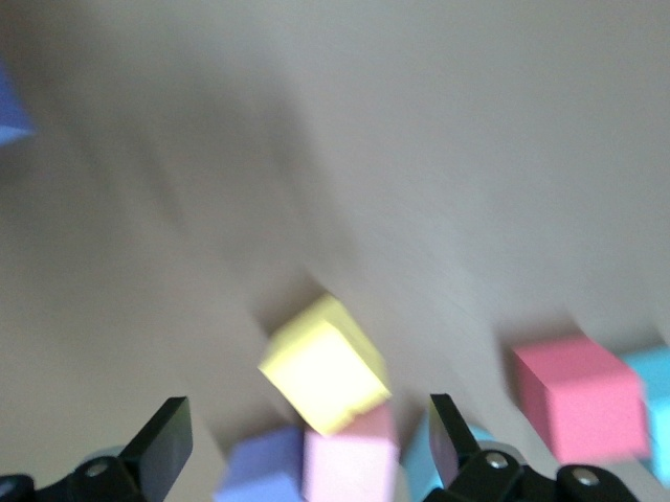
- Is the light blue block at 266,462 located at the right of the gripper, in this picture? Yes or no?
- no
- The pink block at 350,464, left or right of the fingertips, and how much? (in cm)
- right 2.1 cm
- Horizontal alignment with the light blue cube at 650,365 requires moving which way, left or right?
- right
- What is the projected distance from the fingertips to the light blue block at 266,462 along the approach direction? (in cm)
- 13.5 cm
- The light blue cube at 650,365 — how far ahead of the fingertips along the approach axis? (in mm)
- 138 mm
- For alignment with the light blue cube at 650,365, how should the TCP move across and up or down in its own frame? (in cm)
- right 25.3 cm; down 4.4 cm
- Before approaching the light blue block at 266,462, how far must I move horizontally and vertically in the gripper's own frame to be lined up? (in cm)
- left 4.3 cm; down 11.9 cm
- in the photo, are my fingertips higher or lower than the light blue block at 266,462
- higher
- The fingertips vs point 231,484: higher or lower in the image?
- higher
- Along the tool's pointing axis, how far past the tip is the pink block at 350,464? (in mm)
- 110 mm
